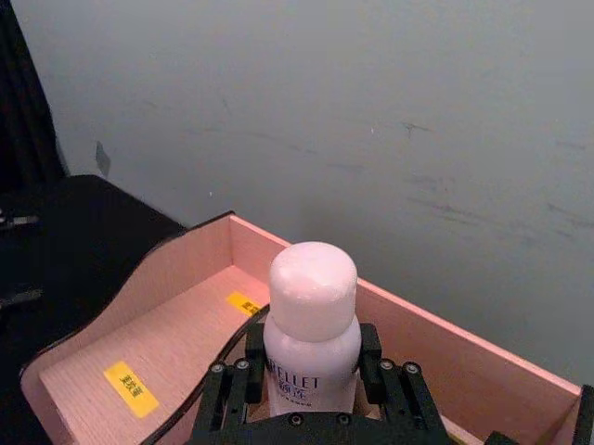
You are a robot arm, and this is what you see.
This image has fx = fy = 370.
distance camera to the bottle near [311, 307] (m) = 0.128
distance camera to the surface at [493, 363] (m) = 0.202
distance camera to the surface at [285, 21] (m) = 0.323
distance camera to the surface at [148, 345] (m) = 0.267
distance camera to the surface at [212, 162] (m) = 0.477
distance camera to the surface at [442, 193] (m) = 0.290
